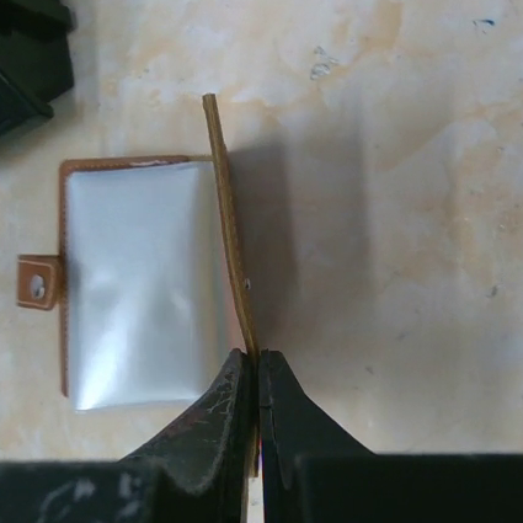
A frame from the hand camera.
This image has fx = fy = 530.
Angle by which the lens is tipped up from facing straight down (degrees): 33
